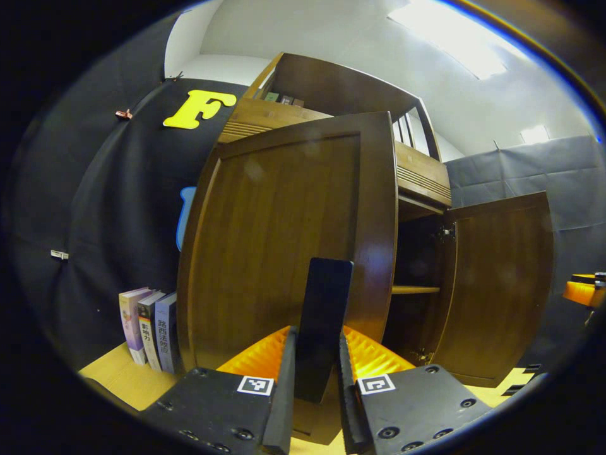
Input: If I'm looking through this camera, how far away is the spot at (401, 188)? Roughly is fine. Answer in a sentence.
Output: Relative to the camera, the spot at (401, 188) sits at a depth of 15 in.
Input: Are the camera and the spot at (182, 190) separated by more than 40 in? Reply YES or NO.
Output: NO
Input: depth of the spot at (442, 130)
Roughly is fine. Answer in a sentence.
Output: The camera sees the spot at (442, 130) at a depth of 72 in.
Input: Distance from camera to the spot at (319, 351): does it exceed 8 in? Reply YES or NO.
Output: NO
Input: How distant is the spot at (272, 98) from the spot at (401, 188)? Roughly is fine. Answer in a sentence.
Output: The real-world distance between the spot at (401, 188) and the spot at (272, 98) is approximately 24 in.
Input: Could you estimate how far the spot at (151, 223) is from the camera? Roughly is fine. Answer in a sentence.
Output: Judging by eye, the spot at (151, 223) is 23 in from the camera.
